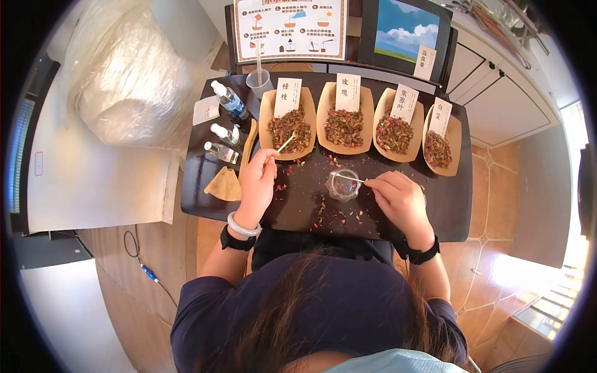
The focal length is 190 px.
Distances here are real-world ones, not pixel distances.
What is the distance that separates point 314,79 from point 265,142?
206mm

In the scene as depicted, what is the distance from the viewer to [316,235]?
1.326ft

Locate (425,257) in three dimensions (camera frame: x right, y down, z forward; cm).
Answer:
(22.1, 11.7, 27.5)

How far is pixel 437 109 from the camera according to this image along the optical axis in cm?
35.2

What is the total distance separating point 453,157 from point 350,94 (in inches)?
12.01

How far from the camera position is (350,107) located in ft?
1.315

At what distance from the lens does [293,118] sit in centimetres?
40.9

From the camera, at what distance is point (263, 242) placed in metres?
0.457

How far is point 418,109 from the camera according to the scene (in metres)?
0.367

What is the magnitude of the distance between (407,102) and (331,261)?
0.394 m

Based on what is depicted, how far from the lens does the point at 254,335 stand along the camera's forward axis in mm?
139

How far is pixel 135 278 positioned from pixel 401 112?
2097mm

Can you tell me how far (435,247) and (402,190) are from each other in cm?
13.5

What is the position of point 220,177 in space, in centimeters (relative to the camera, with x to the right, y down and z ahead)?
(-19.2, -3.5, 41.9)

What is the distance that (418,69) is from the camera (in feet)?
1.202

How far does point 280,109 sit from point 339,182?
0.215 metres

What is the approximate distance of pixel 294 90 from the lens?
39.0 cm

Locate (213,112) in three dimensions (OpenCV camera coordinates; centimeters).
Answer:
(-23.6, -21.0, 43.4)
